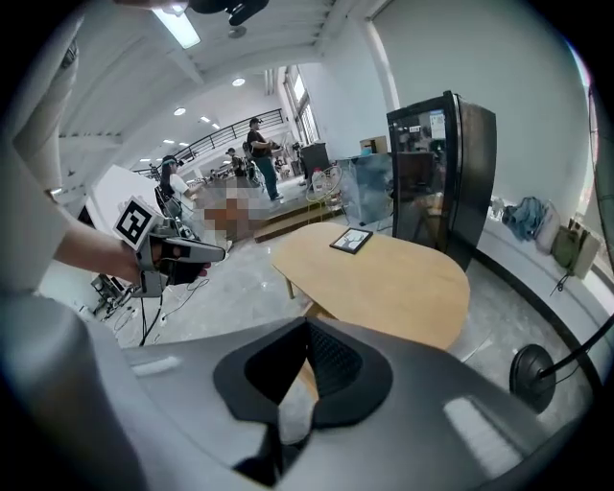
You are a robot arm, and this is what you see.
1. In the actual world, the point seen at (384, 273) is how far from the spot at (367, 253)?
0.14m
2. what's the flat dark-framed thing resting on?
the light wooden table
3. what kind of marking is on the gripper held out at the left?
a black and white square tag
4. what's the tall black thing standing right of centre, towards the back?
a glass-door cabinet or fridge
